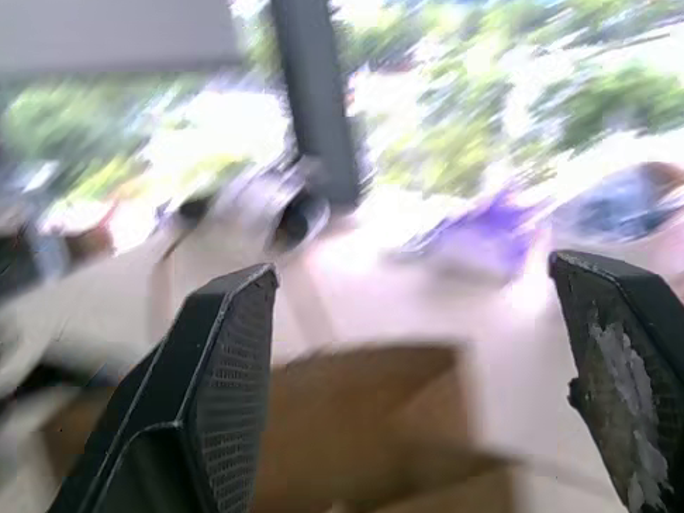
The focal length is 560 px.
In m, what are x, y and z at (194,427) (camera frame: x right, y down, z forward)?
(-0.017, 0.020, 0.065)

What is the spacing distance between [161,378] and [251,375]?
0.02 metres

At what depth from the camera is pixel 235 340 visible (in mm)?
81

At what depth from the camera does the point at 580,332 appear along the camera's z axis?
8.7cm

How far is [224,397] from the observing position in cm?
7.4

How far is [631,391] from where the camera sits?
71 mm

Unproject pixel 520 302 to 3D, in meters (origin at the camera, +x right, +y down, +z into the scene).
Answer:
(0.172, 0.045, 0.533)

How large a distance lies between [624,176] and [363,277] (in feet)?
0.95

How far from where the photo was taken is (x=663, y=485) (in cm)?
6.6

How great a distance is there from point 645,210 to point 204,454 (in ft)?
1.68

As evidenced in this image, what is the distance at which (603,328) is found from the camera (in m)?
0.08

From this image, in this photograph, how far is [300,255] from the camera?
70.3 cm

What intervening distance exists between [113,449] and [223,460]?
0.02 m

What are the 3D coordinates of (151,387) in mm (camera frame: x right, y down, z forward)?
(-22, 15, 68)

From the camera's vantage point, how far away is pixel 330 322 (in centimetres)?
56.4

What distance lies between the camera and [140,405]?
6.6 centimetres

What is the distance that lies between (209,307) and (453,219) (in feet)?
1.80
